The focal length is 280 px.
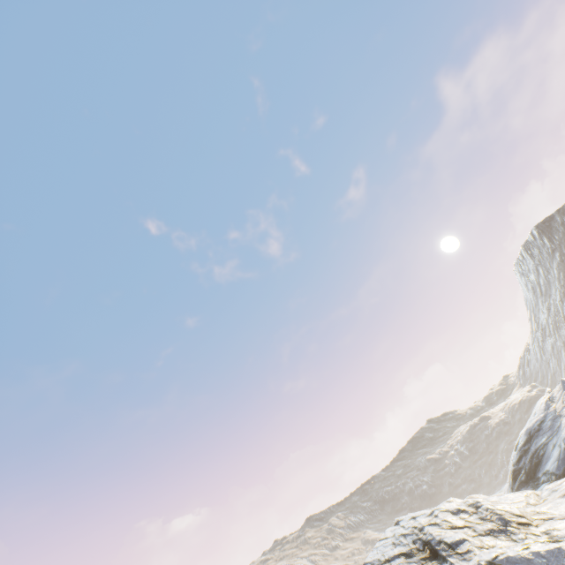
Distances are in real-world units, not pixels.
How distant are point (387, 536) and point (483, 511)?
6.81m

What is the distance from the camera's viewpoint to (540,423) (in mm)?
26078

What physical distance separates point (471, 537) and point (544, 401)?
20247 mm

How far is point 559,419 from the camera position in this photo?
24.2 meters

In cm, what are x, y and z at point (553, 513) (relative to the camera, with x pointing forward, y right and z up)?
(1480, 1418, -1210)

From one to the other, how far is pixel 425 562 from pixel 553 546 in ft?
23.5

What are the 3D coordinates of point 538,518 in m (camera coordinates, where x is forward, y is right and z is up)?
(14.98, 13.60, -12.53)

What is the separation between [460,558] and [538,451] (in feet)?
60.2

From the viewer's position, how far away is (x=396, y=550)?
16719mm

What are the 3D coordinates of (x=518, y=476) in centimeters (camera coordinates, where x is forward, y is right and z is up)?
(2689, 2248, -1845)

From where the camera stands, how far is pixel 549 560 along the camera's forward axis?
32.5 feet

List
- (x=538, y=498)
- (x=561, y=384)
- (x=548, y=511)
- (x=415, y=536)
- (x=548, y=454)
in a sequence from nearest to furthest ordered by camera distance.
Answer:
1. (x=548, y=511)
2. (x=415, y=536)
3. (x=538, y=498)
4. (x=548, y=454)
5. (x=561, y=384)

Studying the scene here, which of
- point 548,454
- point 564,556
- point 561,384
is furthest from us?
point 561,384

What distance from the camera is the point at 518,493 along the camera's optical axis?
71.8 feet

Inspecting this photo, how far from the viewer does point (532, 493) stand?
20891 millimetres

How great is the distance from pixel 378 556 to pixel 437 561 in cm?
451

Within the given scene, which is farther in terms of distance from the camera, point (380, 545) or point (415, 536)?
point (380, 545)

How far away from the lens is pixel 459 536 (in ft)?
48.5

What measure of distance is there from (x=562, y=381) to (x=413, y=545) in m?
21.8

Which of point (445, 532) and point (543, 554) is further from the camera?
point (445, 532)

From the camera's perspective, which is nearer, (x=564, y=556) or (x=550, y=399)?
(x=564, y=556)

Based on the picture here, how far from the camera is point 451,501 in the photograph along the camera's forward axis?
1983cm

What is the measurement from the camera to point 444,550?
14477mm
